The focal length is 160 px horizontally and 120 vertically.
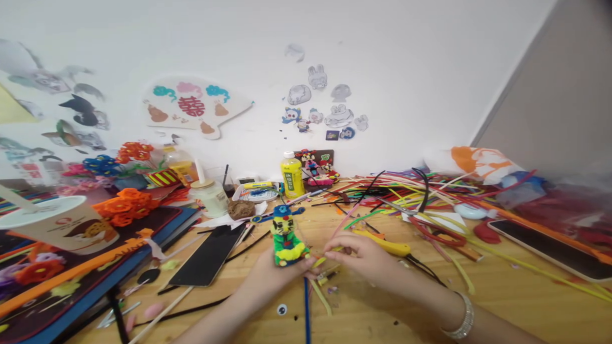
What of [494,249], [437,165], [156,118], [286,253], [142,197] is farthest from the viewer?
[437,165]

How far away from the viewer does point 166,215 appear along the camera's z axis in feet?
1.489

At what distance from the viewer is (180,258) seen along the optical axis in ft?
1.091

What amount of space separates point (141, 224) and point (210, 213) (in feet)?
0.533

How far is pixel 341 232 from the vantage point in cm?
26.3

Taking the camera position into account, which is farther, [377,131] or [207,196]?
[377,131]

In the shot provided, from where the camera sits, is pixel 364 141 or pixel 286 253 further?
pixel 364 141

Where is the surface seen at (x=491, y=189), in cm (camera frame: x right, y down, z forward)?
(57.3, 7.0, 47.9)

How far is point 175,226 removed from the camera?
0.417 meters

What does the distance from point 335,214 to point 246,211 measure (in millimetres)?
240

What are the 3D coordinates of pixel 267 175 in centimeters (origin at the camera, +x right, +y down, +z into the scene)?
(-14.8, 1.5, 62.0)

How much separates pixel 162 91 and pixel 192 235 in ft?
1.672

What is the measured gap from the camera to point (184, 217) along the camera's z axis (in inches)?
17.76

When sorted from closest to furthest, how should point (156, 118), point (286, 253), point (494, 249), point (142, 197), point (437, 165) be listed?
point (286, 253), point (494, 249), point (142, 197), point (156, 118), point (437, 165)

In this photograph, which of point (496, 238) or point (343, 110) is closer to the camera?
point (496, 238)

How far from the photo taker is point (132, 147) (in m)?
0.493

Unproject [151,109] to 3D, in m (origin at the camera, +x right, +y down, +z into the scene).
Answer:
(-0.442, -0.240, 0.467)

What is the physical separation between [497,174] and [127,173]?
44.89 inches

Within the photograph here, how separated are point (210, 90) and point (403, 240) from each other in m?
0.704

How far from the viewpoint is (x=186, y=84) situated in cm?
43.1

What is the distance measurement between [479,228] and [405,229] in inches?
6.54

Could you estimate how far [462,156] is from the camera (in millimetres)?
514

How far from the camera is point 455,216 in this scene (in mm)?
399
